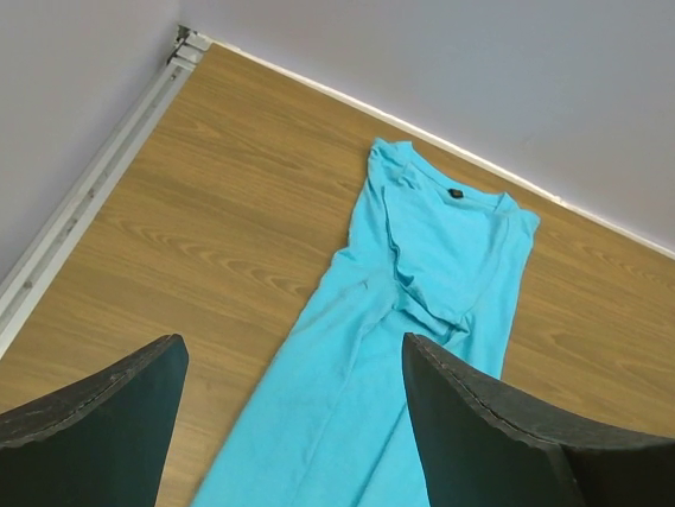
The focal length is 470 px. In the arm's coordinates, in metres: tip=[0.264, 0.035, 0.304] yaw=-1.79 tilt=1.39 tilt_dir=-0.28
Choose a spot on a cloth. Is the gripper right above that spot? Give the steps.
Cloth: pixel (314, 481)
Spot straight below the gripper: (206, 467)
Offset right in the image ~ 0.098 m
Offset up in the image ~ -0.009 m
Image right, in the arm's axes = (cos(yaw), sin(yaw)) = (cos(-1.79), sin(-1.79)) = (-0.217, -0.976)
Image up, in the arm's axes = (-sin(yaw), cos(yaw)) = (0.976, -0.217)
Move = offset right * image right + offset up * image up = 0.098 * (-0.217, -0.976) + (-0.009) * (0.976, -0.217) = (-0.030, -0.094) m
New position = tip + move = (0.264, 0.035) + (-0.030, -0.094) = (0.234, -0.059) m
Distance to move = sqrt((-0.030)**2 + (-0.094)**2) = 0.099 m
Lined up (within 0.02 m)? 0.099 >= 0.02, so no
